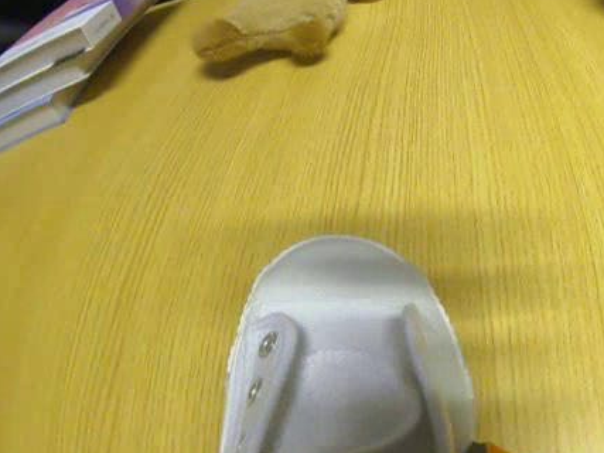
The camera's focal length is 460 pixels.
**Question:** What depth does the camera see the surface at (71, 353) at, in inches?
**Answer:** 9.6 in.

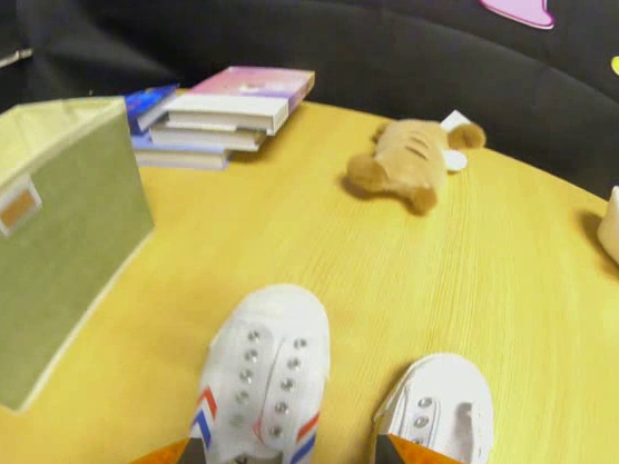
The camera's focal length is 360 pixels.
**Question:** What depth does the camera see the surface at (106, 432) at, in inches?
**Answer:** 8.0 in.

